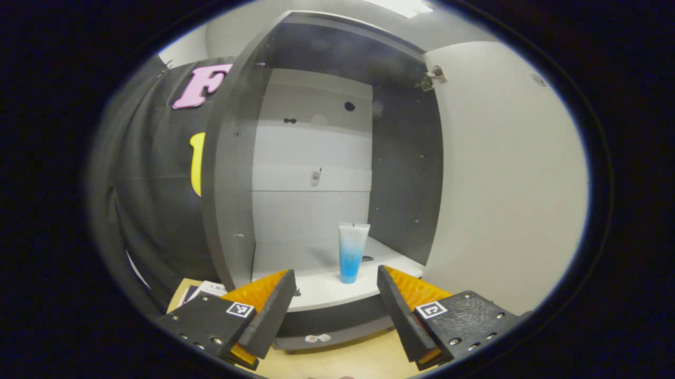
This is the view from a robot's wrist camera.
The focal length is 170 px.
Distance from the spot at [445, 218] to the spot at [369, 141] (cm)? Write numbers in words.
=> forty centimetres
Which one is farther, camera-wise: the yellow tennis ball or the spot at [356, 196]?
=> no yellow tennis ball in this image
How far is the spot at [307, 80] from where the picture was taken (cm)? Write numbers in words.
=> forty-seven centimetres
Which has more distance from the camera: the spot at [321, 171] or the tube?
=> the spot at [321, 171]
